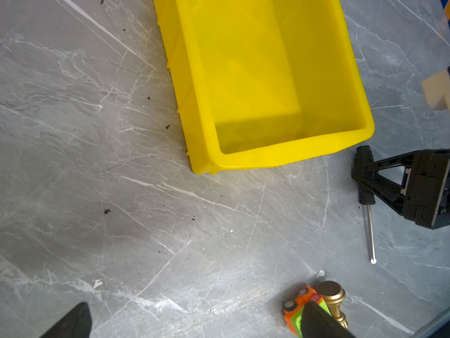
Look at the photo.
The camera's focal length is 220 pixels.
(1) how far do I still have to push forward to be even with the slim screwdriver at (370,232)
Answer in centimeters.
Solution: 17.5cm.
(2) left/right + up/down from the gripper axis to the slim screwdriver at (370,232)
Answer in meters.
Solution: 0.228m right, 0.091m down.
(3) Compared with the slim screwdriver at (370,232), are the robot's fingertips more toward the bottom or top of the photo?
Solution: Bottom.
